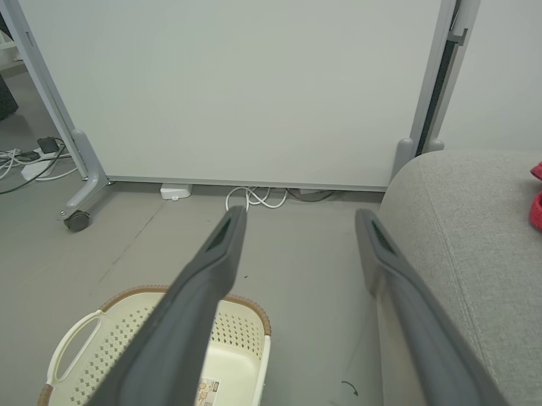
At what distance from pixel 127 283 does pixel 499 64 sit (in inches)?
39.66

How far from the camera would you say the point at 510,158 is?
38.3 centimetres

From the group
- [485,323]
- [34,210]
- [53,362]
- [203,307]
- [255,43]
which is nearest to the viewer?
[203,307]

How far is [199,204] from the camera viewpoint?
931 millimetres

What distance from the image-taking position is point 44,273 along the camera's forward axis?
0.755 meters

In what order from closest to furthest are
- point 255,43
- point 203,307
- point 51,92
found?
point 203,307 → point 255,43 → point 51,92

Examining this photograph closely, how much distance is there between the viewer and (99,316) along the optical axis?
0.469m

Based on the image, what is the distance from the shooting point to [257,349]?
50.4 cm

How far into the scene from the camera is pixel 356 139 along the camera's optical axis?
2.378 feet

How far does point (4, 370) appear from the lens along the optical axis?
56.3cm

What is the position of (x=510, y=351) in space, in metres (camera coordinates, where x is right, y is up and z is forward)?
(0.186, -0.117, 0.190)

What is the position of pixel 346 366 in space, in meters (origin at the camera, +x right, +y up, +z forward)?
(0.142, -0.308, 0.504)

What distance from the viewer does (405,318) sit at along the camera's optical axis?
0.063 meters

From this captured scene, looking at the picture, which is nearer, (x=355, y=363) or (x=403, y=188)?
(x=403, y=188)

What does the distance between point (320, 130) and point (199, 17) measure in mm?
380

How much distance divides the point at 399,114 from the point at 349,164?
19.1cm

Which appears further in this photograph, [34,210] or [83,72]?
[34,210]

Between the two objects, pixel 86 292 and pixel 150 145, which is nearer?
pixel 86 292

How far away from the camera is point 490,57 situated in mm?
541

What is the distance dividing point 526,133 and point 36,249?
4.474ft

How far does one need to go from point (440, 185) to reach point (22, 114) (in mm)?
2237

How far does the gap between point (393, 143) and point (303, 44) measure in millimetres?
341

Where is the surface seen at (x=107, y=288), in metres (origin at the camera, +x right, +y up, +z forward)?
(-0.390, -0.206, 0.698)
